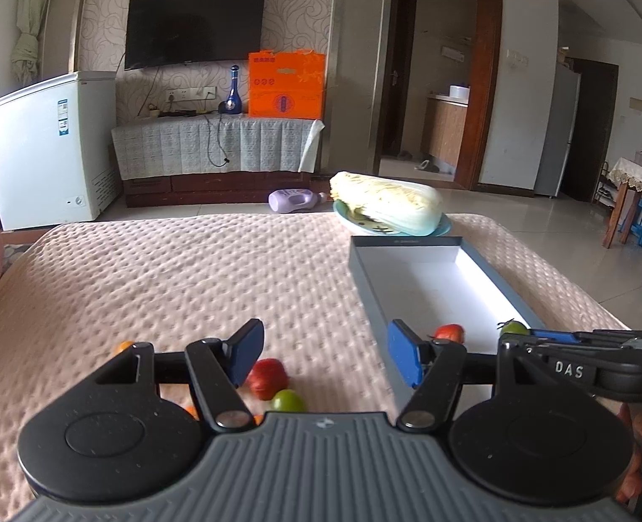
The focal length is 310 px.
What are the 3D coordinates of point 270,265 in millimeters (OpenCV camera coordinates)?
(-67, 6, 415)

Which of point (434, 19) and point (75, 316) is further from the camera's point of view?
point (434, 19)

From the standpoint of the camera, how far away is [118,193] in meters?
1.765

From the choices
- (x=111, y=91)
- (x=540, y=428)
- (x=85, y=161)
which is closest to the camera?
(x=540, y=428)

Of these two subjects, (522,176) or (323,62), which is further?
(522,176)

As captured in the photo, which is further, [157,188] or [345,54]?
[345,54]

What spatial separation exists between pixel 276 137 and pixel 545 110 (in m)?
2.612

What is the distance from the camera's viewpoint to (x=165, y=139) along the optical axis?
1.512m

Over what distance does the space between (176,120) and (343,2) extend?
1.350 metres

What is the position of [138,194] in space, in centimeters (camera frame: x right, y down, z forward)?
(-110.9, -39.6, 165.2)

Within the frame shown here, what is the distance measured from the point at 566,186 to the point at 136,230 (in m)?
4.283

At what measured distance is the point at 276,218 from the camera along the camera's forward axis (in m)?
0.535

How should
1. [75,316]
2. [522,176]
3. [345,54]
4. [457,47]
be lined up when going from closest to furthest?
[75,316] → [345,54] → [522,176] → [457,47]

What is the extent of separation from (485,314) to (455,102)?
3150mm

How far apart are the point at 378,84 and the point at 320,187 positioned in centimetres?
87.1

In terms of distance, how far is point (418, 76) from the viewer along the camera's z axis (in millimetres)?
3023

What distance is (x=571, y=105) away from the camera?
87.11 inches

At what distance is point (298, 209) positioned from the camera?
67.50 inches

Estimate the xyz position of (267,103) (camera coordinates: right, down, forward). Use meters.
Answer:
(-0.297, -0.857, 1.546)

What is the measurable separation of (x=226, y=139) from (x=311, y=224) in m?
1.315

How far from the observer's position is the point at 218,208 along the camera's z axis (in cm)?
172.5

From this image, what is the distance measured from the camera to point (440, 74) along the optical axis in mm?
3027

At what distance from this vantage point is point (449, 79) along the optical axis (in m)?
3.065
